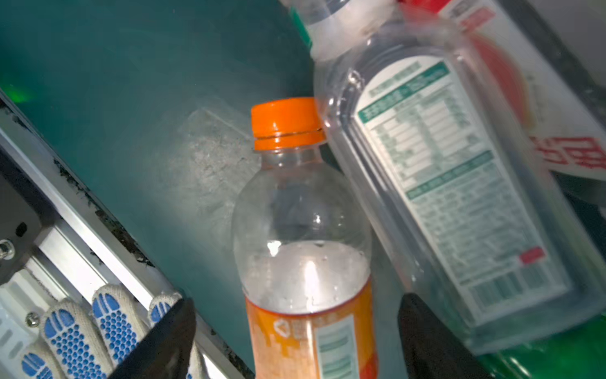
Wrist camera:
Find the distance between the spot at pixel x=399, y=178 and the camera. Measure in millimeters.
That's 89 mm.
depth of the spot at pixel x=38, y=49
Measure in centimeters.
The depth is 15.2 cm.
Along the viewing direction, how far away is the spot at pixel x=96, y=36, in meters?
Its depth is about 0.147 m.
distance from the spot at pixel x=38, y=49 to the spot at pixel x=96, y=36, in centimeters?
Best guess: 4.1 cm.
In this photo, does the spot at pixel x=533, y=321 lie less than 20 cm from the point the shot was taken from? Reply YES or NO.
YES
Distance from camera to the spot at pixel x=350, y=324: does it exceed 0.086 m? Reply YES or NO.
YES
